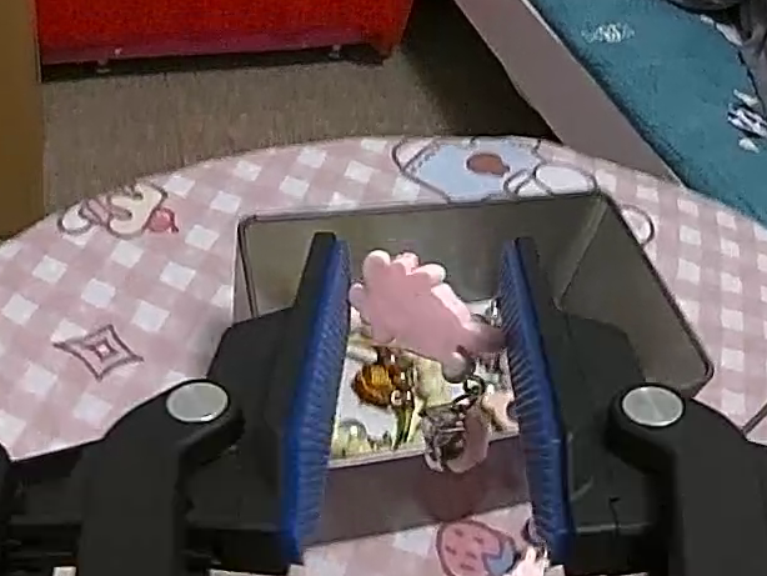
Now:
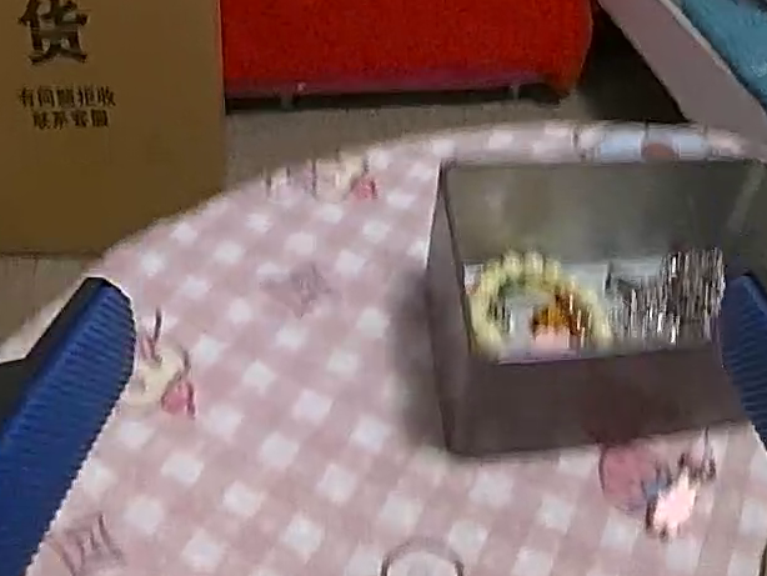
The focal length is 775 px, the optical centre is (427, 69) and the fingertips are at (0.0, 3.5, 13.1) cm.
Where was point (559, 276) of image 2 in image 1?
[378, 335]
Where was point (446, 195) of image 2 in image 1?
[244, 254]
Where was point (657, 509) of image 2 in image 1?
out of view
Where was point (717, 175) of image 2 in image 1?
[553, 210]
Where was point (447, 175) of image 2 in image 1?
[245, 229]
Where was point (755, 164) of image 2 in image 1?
[596, 197]
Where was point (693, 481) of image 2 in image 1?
[540, 554]
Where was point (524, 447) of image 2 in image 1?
[355, 531]
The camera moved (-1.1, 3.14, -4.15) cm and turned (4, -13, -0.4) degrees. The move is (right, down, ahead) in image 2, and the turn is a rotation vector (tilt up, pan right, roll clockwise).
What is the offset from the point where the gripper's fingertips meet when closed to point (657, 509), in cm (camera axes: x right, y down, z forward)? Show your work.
In image 1: out of view, so can't triangulate
Depth ≈ 23.3 cm
Right of the camera ≈ 8.2 cm
Down from the camera ≈ 15.6 cm
From the fingertips = (right, down, depth) − fingertips = (8.2, 15.6, 23.3) − (0.0, 3.5, 13.1) = (8.2, 12.1, 10.2) cm
Between the fingers? no
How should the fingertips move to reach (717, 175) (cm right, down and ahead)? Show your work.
In image 1: (553, 210)
Lens distortion: significant, but it mostly cancels in the depth
Corrected for the turn = (553, 210) rotated by (-4, 13, 0.4) degrees = (746, 280)
Parallax in y = 280 − 175 = 105 px
Pixels from centre = 280 − 69 = 211 px
Depth = (focal length × move down − pixels from centre × move ahead) ÷ parallax = (775 × 3.14 − 211 × (-4.15)) ÷ 105 = (2433.5 − (-875.65)) ÷ 105 = 3309.15 ÷ 105 = 31.5 cm
Right of the camera ≈ 12.5 cm
Down from the camera ≈ 4.6 cm
From the fingertips = (right, down, depth) − fingertips = (12.5, 4.6, 31.5) − (0.0, 3.5, 13.1) = (12.5, 1.1, 18.4) cm
Between the fingers? no
